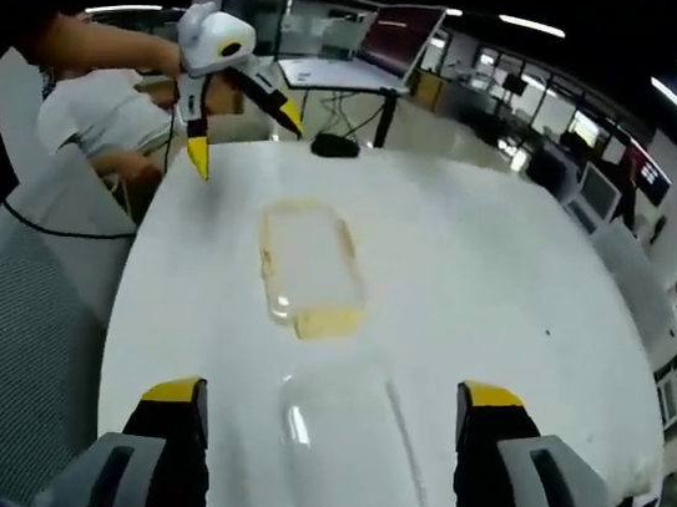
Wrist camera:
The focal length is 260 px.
At which pixel can you see any lid, and how far away, in centimetres? x=348, y=451, 17.8 cm
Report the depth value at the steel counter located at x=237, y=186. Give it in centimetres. No steel counter in view, so I can't say.
Need the closer of the point at x=403, y=288 and the point at x=331, y=430 to the camera. The point at x=331, y=430
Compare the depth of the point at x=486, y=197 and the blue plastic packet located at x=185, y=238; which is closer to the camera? No blue plastic packet in view, so I can't say.
distance camera the point at x=332, y=384
Give it in centimetres. About 21.9 cm
